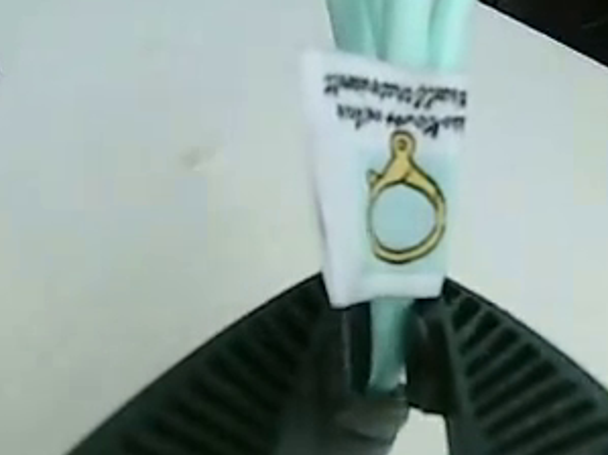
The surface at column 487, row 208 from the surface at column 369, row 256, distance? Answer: 0.346m
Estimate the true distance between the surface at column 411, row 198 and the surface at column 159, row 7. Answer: 0.458m
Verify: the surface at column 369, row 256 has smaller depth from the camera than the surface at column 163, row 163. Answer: yes
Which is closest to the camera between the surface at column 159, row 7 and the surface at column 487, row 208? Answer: the surface at column 487, row 208
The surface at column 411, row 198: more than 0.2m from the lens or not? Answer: no
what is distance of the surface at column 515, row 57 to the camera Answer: 0.522m
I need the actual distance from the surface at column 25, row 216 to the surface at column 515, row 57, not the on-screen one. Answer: 0.277m
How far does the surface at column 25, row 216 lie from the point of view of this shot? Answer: 0.467m
